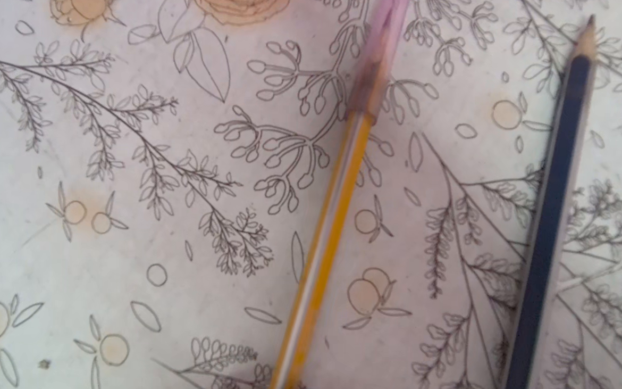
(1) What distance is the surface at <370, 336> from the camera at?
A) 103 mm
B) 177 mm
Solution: A
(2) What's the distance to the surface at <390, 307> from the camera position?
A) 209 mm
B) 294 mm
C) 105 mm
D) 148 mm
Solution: C
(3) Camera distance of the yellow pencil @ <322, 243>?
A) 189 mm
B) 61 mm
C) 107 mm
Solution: C
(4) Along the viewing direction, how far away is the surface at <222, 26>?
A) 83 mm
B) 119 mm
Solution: B
